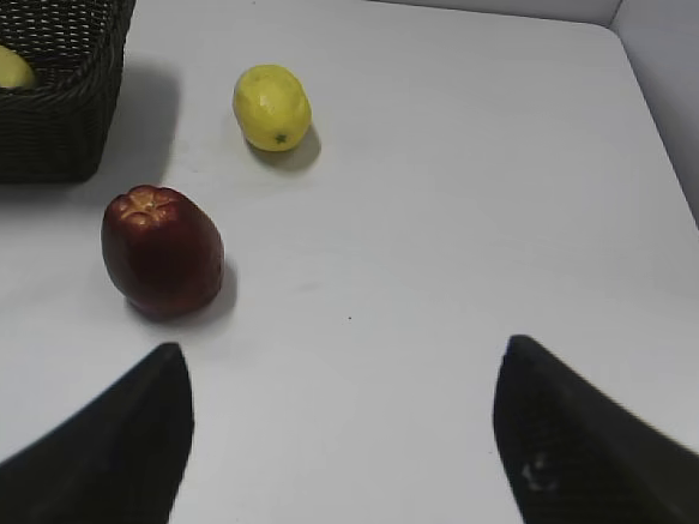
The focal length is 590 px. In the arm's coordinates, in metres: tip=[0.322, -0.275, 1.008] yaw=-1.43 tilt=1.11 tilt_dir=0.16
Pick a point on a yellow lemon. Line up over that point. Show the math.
Yellow lemon: pixel (273, 107)
Going straight down, the gripper lands: below the picture
Gap right in the picture ≈ -0.054 m
Gap up in the picture ≈ 0.313 m
Picture right, in the arm's axes = (cos(yaw), sin(yaw)) = (cos(-1.43), sin(-1.43)) = (0.140, -0.990)
Picture up, in the arm's axes = (-sin(yaw), cos(yaw)) = (0.990, 0.140)
Move = gap right × picture right + gap up × picture up = -0.054 × (0.140, -0.990) + 0.313 × (0.990, 0.140) = (0.302, 0.097) m
Goal = tip + move = (0.322, -0.275) + (0.302, 0.097) = (0.624, -0.178) m
Distance to move = √(0.302² + 0.097²) = 0.317 m
Lined up already (within 0.02 m)? 0.317 ≥ 0.02, so no
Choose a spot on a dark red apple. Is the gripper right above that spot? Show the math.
Dark red apple: pixel (162, 251)
Going straight down, the gripper lands: below the picture
Gap right in the picture ≈ -0.108 m
Gap up in the picture ≈ 0.167 m
Picture right, in the arm's axes = (cos(yaw), sin(yaw)) = (cos(-1.43), sin(-1.43)) = (0.140, -0.990)
Picture up, in the arm's axes = (-sin(yaw), cos(yaw)) = (0.990, 0.140)
Move = gap right × picture right + gap up × picture up = -0.108 × (0.140, -0.990) + 0.167 × (0.990, 0.140) = (0.150, 0.130) m
Goal = tip + move = (0.322, -0.275) + (0.150, 0.130) = (0.472, -0.145) m
Distance to move = √(0.150² + 0.130²) = 0.198 m
Lined up (within 0.02 m)? 0.198 ≥ 0.02, so no
